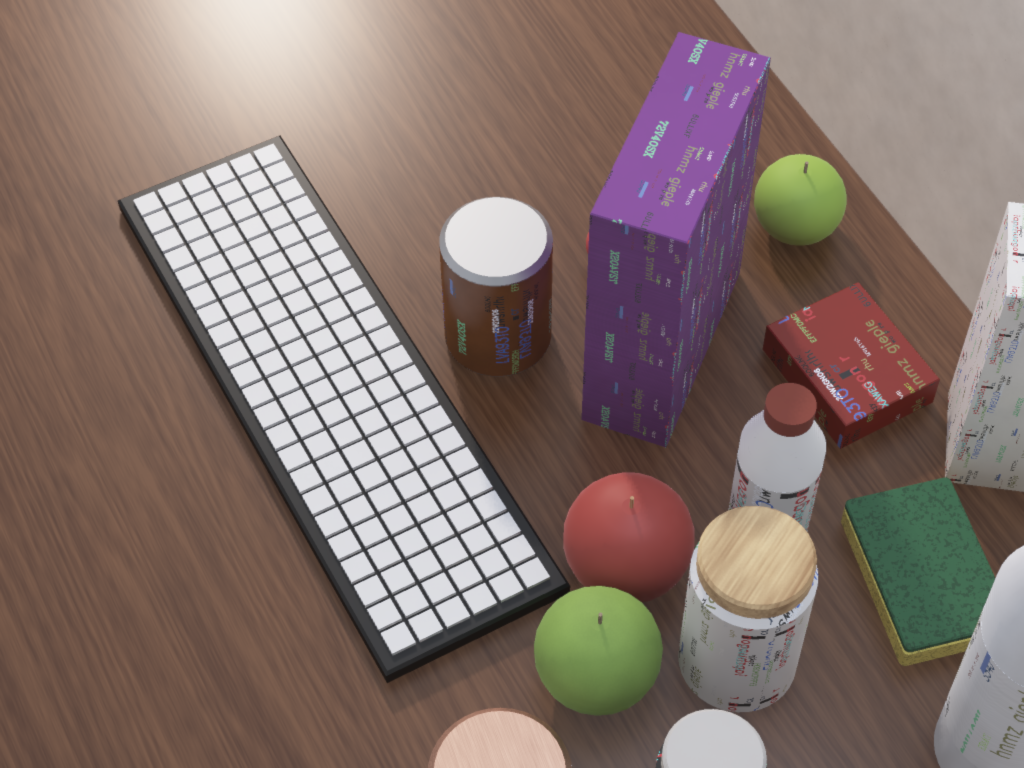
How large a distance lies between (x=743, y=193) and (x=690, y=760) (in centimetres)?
41.2

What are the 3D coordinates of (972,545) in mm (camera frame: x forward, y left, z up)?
(1228, -290, -102)

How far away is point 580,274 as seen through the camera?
1.385 meters

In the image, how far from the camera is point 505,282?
124.7 cm

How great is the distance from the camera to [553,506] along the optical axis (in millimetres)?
1276

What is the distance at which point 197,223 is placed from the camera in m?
1.392

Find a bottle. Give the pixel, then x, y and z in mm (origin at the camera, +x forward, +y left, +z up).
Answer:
(781, 455), at (1161, -161, -43)

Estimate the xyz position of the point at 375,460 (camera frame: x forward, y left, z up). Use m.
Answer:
(1.281, 0.090, -0.050)

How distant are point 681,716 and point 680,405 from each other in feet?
0.723

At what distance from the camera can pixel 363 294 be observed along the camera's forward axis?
1.355m

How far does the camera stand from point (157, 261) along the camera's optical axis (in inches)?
54.20

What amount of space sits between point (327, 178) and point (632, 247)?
1.200 ft

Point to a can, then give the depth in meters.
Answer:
(497, 285), 1.247 meters

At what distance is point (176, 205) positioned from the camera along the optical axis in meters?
1.402

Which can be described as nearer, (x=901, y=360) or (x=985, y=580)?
(x=985, y=580)

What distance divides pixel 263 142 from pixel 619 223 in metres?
0.403

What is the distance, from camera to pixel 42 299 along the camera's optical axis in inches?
54.17

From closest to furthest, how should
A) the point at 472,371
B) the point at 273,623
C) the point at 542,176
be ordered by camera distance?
1. the point at 273,623
2. the point at 472,371
3. the point at 542,176

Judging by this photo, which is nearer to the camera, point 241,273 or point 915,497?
point 915,497
